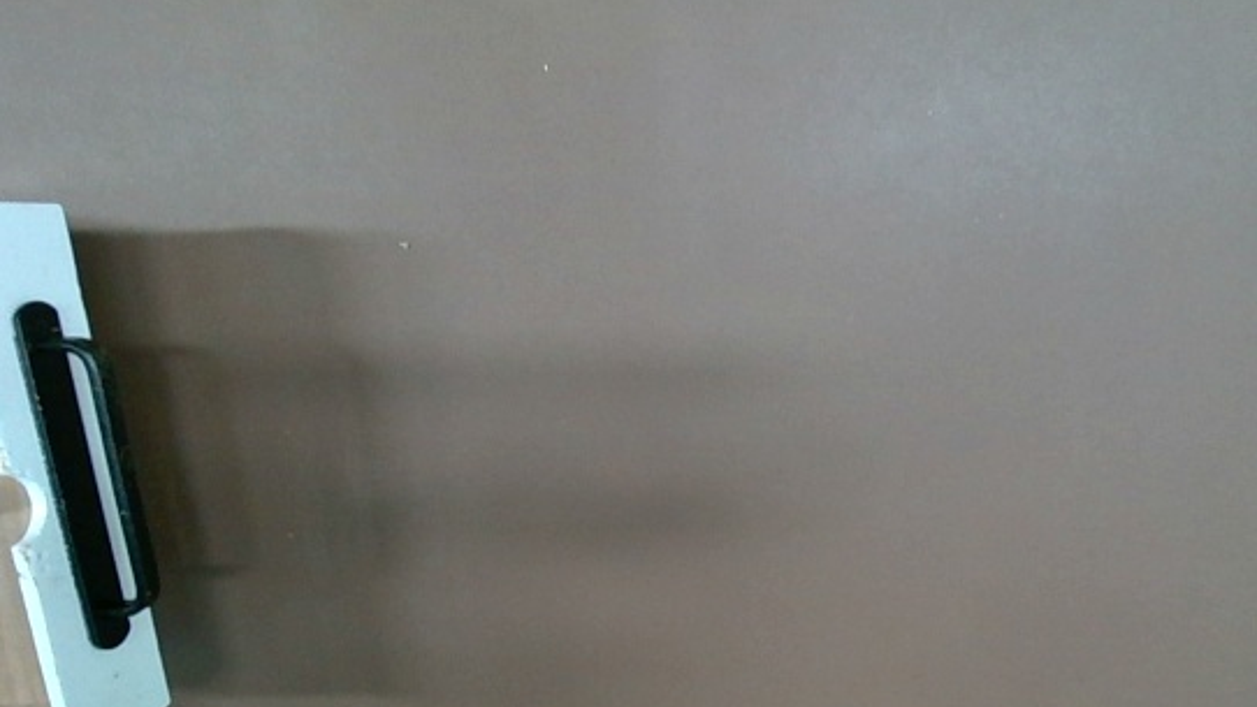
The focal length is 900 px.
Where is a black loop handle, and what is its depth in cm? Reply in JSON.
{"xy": [49, 348], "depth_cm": 48.4}
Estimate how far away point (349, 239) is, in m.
0.62
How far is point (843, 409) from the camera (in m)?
0.62
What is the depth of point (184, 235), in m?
0.63
